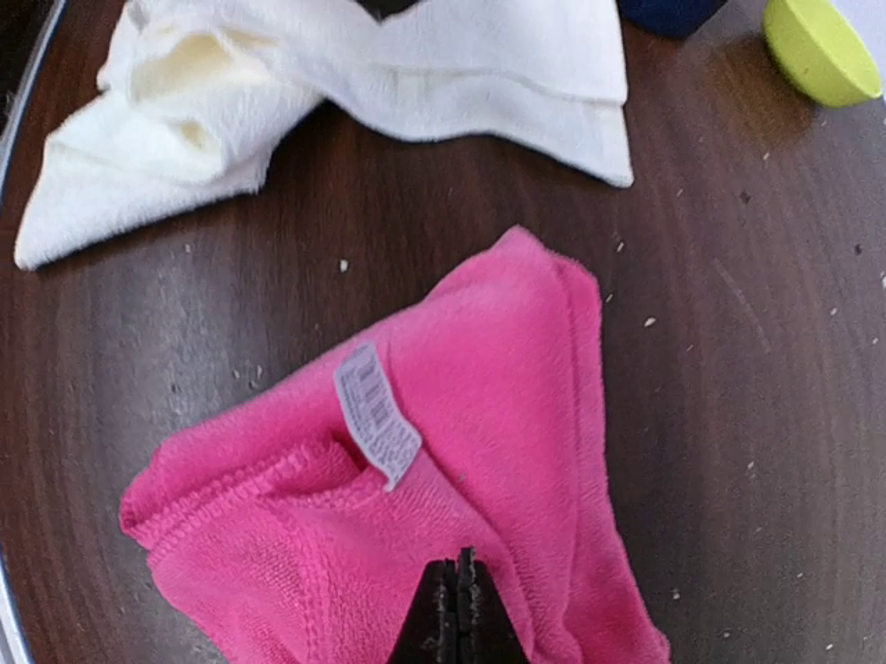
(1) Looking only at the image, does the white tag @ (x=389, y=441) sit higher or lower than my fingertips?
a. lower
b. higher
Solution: b
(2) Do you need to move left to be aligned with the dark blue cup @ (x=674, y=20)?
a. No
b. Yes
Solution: a
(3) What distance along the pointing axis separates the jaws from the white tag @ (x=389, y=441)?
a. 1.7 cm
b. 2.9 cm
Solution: b
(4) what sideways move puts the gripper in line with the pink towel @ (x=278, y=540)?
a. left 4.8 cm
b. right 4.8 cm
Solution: a
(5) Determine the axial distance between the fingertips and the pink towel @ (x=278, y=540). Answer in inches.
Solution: 0.7 in
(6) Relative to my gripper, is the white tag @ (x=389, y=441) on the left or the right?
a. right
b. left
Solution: b
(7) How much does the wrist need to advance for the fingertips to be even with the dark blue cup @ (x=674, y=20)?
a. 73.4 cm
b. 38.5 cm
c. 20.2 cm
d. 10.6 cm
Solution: c
